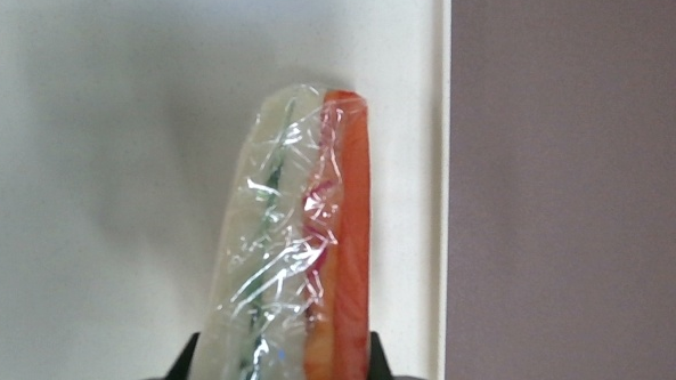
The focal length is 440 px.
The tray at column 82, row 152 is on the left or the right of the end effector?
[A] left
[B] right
[A] left
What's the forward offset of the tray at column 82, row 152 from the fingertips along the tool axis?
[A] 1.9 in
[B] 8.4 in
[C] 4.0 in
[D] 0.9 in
[A] 1.9 in
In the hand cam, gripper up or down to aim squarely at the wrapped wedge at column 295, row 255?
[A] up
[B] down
[A] up
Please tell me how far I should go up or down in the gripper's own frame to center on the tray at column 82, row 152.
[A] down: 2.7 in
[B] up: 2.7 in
[B] up: 2.7 in
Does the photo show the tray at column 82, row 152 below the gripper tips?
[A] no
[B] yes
[A] no
